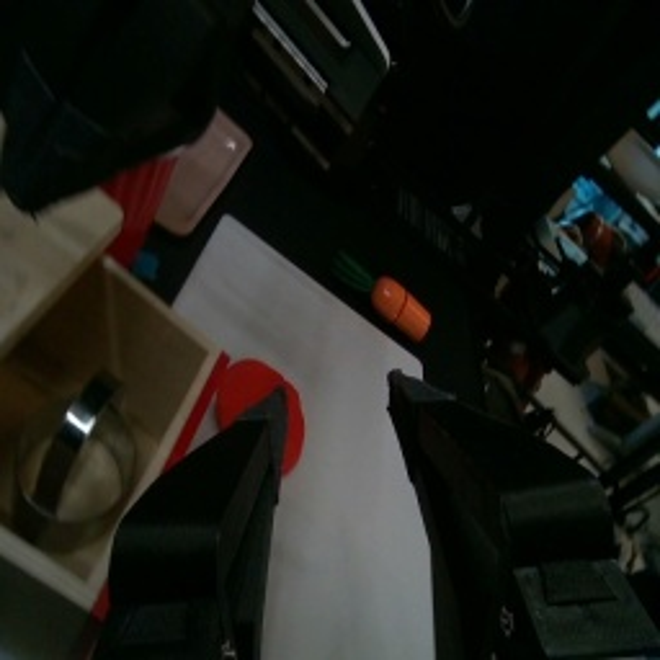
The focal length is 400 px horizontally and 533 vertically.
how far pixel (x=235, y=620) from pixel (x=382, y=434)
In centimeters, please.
31.7 cm
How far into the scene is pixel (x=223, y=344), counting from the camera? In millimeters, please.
349 mm
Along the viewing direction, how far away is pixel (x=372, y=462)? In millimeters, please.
378 mm
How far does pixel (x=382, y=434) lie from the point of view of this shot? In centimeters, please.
40.5 cm
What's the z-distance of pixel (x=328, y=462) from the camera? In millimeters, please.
349 mm
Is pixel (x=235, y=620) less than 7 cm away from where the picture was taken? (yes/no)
no
